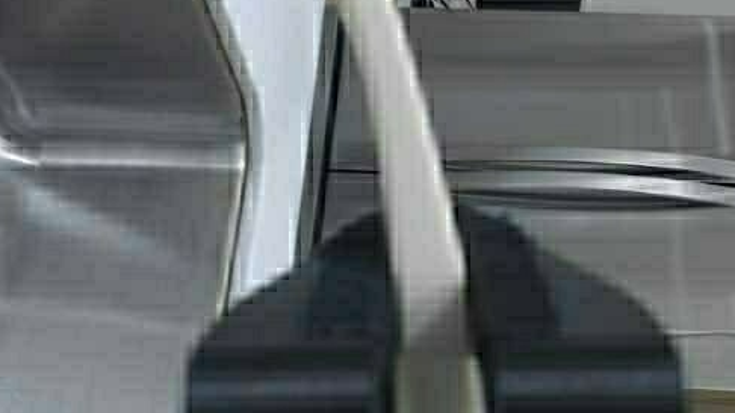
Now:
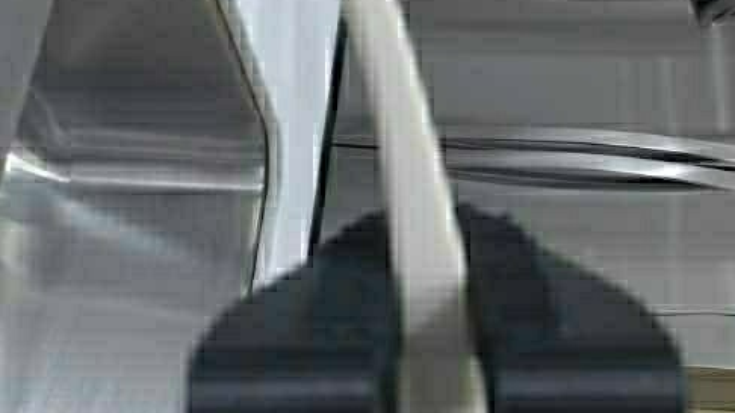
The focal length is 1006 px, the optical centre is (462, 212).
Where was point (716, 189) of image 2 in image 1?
[719, 207]
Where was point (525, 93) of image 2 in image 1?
[524, 114]
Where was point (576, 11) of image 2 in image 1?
[577, 31]
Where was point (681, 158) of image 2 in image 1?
[682, 174]
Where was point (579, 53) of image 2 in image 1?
[578, 74]
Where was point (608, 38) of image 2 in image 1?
[607, 58]
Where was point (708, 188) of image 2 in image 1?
[711, 206]
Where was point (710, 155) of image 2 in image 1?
[711, 171]
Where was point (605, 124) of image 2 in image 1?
[606, 145]
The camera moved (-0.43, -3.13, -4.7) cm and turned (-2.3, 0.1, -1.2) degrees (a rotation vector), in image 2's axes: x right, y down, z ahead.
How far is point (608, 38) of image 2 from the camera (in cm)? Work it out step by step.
In image 1: (607, 58)
Lens distortion: small
Corrected for the turn = (607, 58) rotated by (2.3, -0.1, 1.2) degrees = (610, 20)
Parallax in y = 20 − 38 = -18 px
Pixels from centre = 20 − 212 = -192 px
Depth = (focal length × move down − pixels from centre × move ahead) / parallax = (1006 × (-3.13) − (-192) × (-4.7)) / (-18) = (-3148.78 − 902.4) / (-18) = -4051.18 / (-18) = 225.1 cm
